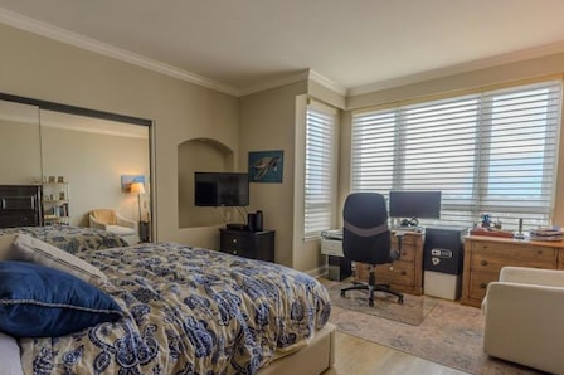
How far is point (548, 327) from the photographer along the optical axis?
2291 mm

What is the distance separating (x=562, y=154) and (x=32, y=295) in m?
4.61

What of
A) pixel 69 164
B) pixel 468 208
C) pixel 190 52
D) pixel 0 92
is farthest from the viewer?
pixel 468 208

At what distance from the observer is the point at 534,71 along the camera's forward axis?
3794 mm

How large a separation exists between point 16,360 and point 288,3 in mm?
2772

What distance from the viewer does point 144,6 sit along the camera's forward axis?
2.53 meters

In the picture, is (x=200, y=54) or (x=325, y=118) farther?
(x=325, y=118)

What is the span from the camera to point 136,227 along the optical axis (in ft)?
10.9

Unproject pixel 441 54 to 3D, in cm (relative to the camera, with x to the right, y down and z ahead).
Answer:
(164, -139, 378)

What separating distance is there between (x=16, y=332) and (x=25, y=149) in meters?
2.31

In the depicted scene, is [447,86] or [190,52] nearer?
[190,52]

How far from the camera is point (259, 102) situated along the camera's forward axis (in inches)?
178

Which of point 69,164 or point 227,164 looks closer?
point 69,164

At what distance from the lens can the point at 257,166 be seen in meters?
4.48

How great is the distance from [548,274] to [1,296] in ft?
11.3

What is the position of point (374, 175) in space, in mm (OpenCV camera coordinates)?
(1269, -147, 4800)

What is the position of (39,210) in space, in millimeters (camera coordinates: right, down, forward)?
(-2178, 206, 2590)

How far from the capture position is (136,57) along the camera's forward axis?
337 cm

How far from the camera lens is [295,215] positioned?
4150 mm

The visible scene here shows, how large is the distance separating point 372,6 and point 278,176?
2.12 meters

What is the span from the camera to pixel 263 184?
14.6ft

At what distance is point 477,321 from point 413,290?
2.71 ft

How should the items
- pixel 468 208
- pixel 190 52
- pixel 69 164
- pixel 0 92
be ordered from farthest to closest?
1. pixel 468 208
2. pixel 190 52
3. pixel 69 164
4. pixel 0 92
